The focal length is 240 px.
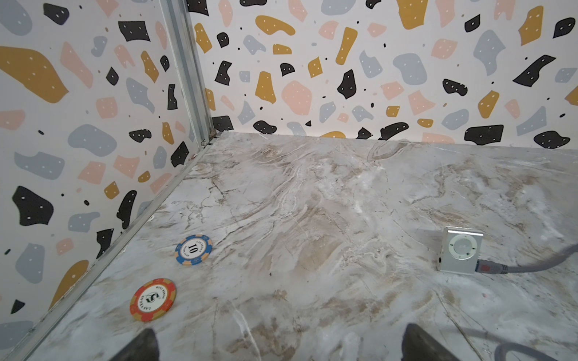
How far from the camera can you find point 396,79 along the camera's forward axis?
0.439 m

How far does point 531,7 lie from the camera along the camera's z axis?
1.210 feet

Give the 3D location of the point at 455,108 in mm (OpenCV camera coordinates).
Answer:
(286, -114, 445)

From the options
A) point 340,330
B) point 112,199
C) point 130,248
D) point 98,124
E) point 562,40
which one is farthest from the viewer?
point 562,40

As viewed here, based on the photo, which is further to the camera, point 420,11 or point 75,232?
point 420,11

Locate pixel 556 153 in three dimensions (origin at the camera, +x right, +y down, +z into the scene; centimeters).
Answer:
(41.2, -3.7, 40.1)

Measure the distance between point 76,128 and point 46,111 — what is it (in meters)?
0.033

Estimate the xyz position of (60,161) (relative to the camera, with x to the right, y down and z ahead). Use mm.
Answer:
(-261, -19, 271)

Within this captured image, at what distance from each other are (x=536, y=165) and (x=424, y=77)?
0.203m

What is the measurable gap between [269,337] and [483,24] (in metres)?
0.484

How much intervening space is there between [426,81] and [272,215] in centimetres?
34.1

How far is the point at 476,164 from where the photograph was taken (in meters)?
0.384

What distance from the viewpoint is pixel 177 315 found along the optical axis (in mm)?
205

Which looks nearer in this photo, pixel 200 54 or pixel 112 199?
pixel 112 199

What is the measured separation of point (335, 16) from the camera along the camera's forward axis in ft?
1.344

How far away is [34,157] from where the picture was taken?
0.807 feet

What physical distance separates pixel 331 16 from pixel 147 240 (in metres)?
0.406

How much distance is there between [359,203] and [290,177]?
0.107m

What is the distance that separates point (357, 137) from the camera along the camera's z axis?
1.646 ft

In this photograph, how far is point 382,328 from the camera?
0.194 meters

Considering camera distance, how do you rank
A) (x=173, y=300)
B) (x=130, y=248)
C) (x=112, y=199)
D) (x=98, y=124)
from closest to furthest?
1. (x=173, y=300)
2. (x=130, y=248)
3. (x=98, y=124)
4. (x=112, y=199)

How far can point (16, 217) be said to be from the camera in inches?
9.08

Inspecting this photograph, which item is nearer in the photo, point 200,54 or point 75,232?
point 75,232
